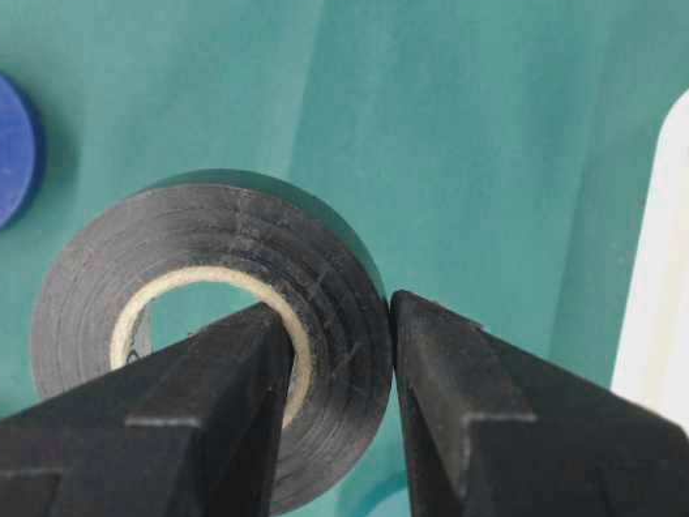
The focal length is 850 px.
Query: If I'm looking through this camera, how far away is the surface at x=142, y=471 (millimetres)? A rough figure will do. Answer in a sentence.
Result: I'd estimate 80 mm.
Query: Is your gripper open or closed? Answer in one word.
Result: Closed
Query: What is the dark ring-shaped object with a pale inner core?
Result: It is a roll of tape.
Query: If I'm looking through this camera, how far away is the black tape roll near x=342, y=317 (millimetres)? A rough figure will do. Answer in a sentence.
Result: I'd say 140 mm.
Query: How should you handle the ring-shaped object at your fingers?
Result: Grip it firmly by its wall, with one finger inside the hole and the other outside, and keep it steady as you move it.
